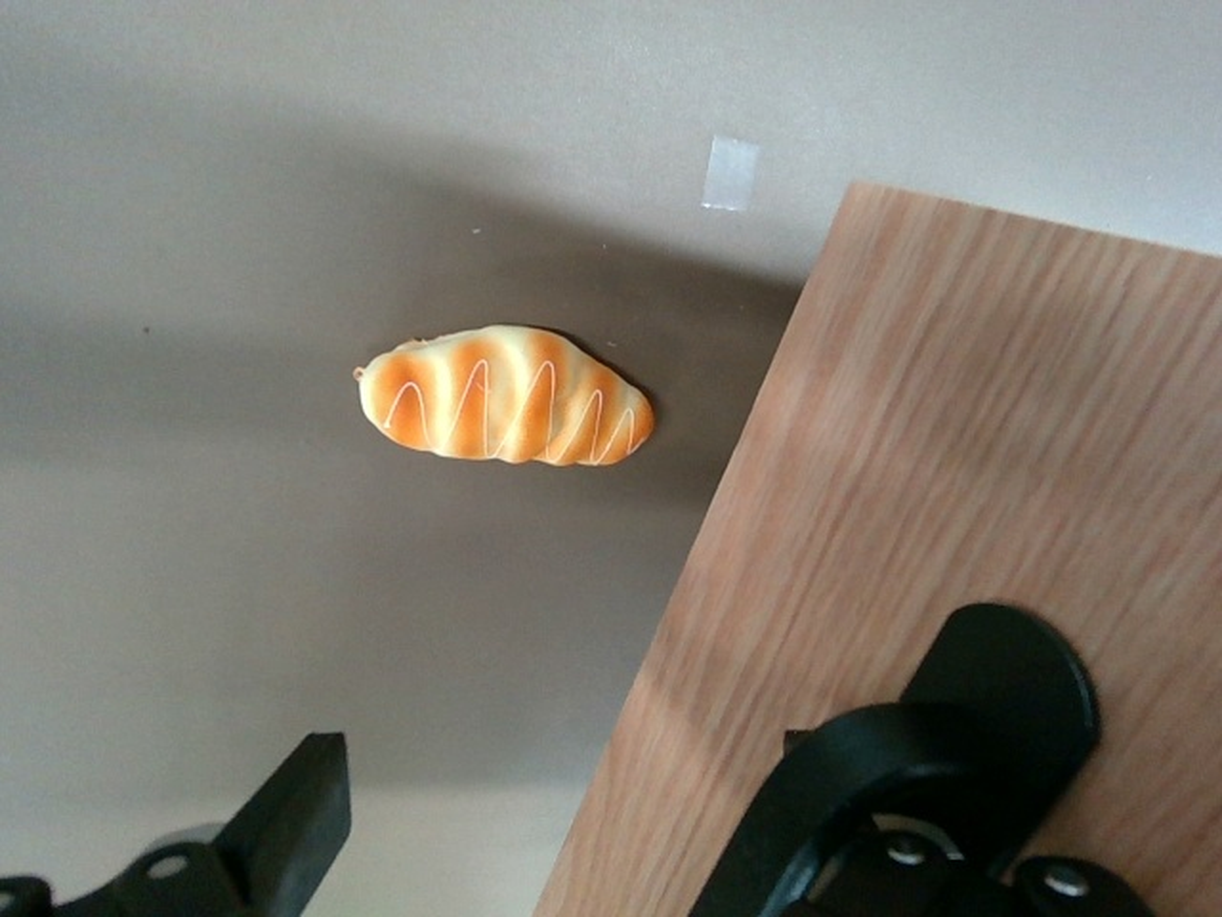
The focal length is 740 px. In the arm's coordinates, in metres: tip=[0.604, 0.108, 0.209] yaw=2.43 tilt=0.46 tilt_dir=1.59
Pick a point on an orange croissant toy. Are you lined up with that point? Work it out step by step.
Orange croissant toy: at (506, 398)
Going straight down, the gripper lands at: (453, 403)
Error right in the picture: about 0.022 m
Error up in the picture: about -0.001 m
Picture right, in the arm's axes = (cos(yaw), sin(yaw)) = (cos(2.43), sin(2.43)) = (-0.757, 0.653)
Picture up, in the arm's axes = (-sin(yaw), cos(yaw)) = (-0.653, -0.757)
Move = error right * picture right + error up * picture up = 0.022 * (-0.757, 0.653) + (-0.001) * (-0.653, -0.757) = (-0.016, 0.015) m
Target = tip + move = (0.604, 0.108) + (-0.016, 0.015) = (0.588, 0.123) m
Distance to move = sqrt((-0.016)^2 + 0.015^2) = 0.022 m
Lined up (within 0.02 m)? 0.022 >= 0.02, so no
